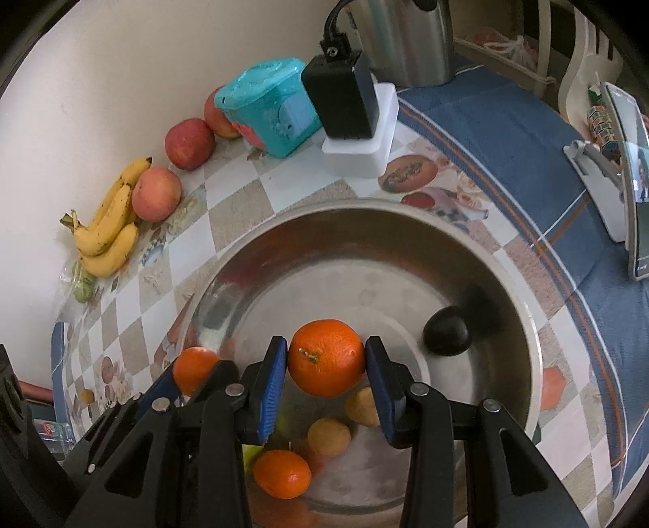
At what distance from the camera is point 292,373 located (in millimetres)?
116

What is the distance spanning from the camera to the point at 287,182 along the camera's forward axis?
21.9 centimetres

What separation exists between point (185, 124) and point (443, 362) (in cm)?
38.2

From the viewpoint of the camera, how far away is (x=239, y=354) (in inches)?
6.90

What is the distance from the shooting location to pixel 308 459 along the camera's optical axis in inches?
5.36

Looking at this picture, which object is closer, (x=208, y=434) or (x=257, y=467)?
(x=208, y=434)

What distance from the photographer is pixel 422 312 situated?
145 mm

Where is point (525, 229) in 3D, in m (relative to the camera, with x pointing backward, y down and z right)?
(-0.135, -0.037, 0.148)

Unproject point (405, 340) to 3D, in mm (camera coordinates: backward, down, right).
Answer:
(-144, 37, 51)

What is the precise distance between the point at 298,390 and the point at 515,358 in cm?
13.6

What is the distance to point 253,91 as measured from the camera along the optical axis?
158mm

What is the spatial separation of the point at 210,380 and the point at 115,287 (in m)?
0.302

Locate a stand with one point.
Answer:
[602, 193]

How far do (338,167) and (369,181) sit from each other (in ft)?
0.092

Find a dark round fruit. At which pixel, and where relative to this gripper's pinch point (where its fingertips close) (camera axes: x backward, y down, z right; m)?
(446, 331), offset (0.011, -0.009, 0.064)

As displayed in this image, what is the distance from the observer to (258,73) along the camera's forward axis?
0.164 meters

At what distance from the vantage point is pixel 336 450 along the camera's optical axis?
0.117 m

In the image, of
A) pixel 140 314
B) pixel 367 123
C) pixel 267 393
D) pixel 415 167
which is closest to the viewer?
pixel 267 393

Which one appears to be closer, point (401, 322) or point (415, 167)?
point (401, 322)
